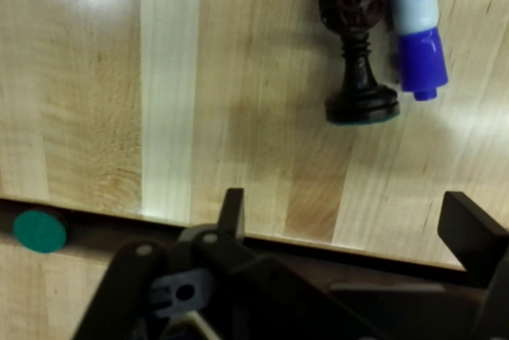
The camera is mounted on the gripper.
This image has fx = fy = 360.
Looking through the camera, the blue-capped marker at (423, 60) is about 14.3 cm away.
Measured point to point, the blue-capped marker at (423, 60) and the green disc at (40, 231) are 21.1 cm apart.
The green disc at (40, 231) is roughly 3.0 cm across.
